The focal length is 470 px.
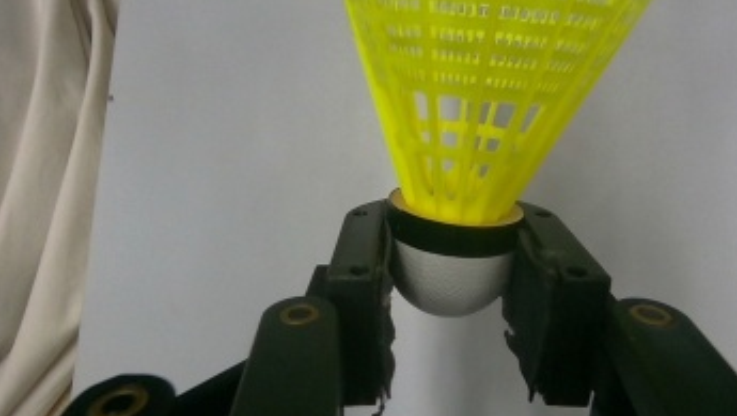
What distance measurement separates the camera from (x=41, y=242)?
0.217 metres

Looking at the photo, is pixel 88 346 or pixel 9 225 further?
pixel 9 225

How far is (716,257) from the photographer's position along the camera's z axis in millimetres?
170

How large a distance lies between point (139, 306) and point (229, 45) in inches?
4.40

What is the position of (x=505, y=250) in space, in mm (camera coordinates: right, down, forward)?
(26, 8, 85)

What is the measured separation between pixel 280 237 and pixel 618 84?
0.496 ft

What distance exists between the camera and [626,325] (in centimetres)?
6.2

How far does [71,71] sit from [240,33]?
0.309 feet

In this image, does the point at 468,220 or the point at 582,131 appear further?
the point at 582,131

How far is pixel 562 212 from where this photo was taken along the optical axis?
0.178m

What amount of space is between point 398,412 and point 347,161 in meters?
0.098

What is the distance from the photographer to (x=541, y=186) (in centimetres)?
18.0

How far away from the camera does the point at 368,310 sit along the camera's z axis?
69 millimetres

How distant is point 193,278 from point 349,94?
0.095 meters

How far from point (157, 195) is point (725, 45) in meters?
0.243

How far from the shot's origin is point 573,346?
0.221 ft

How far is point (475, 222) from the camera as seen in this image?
0.084m

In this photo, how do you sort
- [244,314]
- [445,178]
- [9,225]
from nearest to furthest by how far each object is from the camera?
1. [445,178]
2. [244,314]
3. [9,225]

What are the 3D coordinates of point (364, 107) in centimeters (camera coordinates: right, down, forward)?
(-0.1, -4.1, 19.2)

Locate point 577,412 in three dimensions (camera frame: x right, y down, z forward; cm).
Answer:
(7.7, 7.6, 16.4)

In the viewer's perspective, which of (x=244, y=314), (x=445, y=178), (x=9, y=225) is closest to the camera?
(x=445, y=178)

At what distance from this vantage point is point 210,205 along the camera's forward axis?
0.189m

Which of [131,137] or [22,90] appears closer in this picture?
[131,137]
